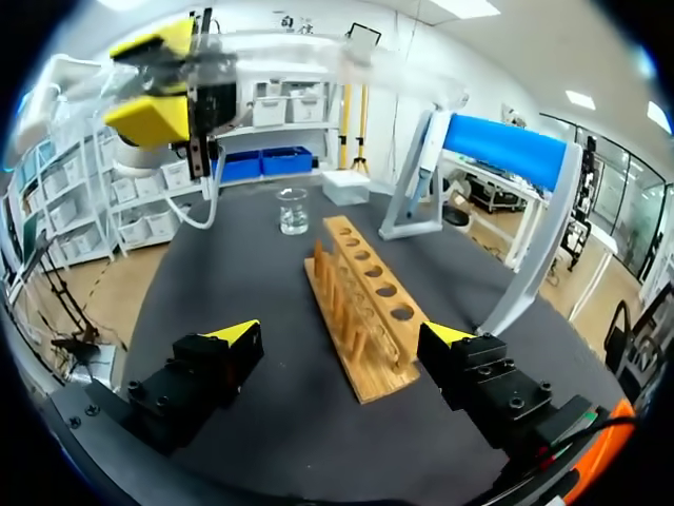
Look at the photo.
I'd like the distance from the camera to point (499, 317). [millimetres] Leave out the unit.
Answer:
216
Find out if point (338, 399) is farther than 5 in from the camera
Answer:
yes
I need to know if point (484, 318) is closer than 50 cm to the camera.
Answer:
yes
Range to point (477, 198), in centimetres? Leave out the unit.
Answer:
278
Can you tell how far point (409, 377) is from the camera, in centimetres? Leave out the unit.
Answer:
19
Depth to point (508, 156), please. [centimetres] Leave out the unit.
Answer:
21
